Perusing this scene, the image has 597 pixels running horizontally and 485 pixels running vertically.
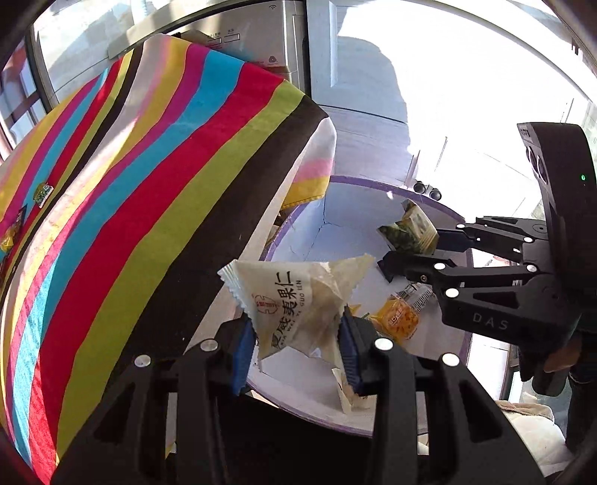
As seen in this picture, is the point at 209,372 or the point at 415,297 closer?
the point at 209,372

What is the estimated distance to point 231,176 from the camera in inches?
7.02

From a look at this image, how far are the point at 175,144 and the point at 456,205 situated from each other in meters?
0.52

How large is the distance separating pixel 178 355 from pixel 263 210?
0.420 ft

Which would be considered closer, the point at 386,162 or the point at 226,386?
the point at 226,386

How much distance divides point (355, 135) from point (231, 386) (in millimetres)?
452

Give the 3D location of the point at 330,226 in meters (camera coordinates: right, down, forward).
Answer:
(0.061, -0.036, 0.424)

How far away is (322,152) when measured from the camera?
283 mm

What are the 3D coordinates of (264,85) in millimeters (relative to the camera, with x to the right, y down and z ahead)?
(-46, -226, 267)

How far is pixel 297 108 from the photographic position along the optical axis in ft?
0.81

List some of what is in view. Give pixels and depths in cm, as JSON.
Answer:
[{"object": "purple-rimmed white box", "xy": [372, 185], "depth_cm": 33.4}, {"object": "yellow-green packet", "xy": [410, 231], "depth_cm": 14.6}, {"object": "white snack packet", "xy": [294, 298], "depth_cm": 9.7}]

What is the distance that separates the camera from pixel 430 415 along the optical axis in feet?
0.17

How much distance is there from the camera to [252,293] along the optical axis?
9.6cm

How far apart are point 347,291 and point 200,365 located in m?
0.07

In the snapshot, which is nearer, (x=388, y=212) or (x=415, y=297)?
(x=415, y=297)

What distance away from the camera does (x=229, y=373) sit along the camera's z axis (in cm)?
6.7

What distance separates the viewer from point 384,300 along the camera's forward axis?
336mm

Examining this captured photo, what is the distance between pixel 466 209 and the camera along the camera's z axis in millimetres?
394
